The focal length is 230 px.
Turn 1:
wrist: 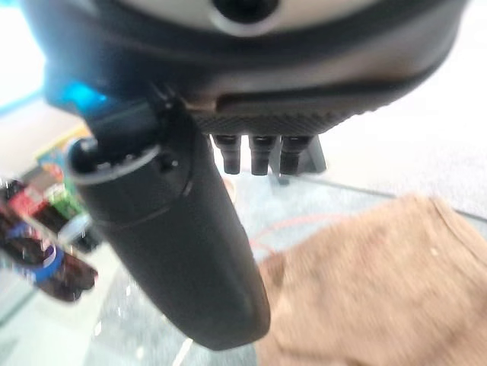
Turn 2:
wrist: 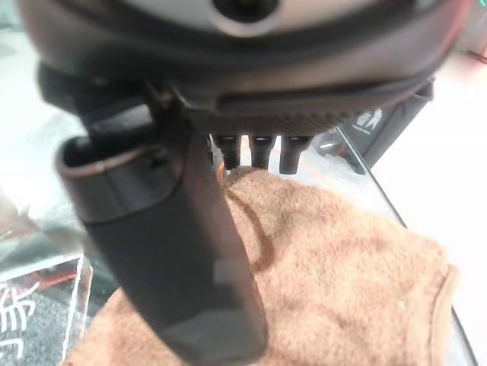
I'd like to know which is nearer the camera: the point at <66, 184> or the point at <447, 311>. point at <66, 184>
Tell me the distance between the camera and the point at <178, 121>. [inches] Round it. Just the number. 2
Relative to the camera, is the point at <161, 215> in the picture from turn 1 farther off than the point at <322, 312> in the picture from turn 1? No
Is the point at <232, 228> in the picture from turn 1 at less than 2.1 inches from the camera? No
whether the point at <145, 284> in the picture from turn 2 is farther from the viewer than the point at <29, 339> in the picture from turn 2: No
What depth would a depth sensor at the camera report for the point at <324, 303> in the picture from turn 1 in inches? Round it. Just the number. 7
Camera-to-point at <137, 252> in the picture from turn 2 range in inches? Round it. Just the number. 2
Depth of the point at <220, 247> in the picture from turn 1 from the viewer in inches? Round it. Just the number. 3
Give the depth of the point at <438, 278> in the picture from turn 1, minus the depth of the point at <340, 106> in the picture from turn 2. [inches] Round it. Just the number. 4
